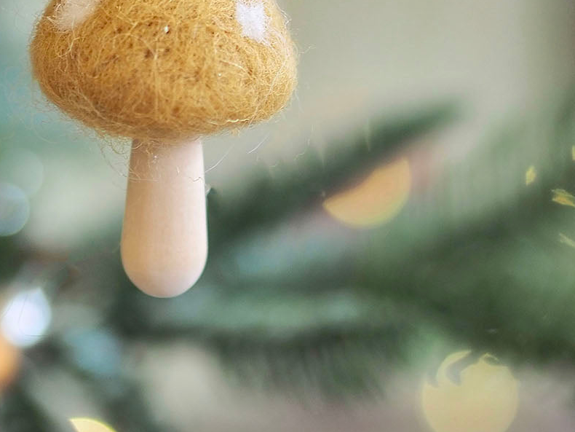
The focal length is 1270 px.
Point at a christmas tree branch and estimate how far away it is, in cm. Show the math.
Location: (319, 174)
Edges: (211, 229), (455, 105)
Size in pixels = sqrt((455 - 211)^2 + (229 - 105)^2) = 274 px
Physical size: about 5.8 cm
Distance from the camera = focal length * physical size / size in pixels = 1270 * 5.8 / 274 = 26.9 cm
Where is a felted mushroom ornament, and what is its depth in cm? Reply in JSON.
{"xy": [158, 40], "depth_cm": 19.8}
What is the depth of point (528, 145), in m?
0.280
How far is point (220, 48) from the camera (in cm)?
19.9
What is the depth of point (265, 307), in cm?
26.6
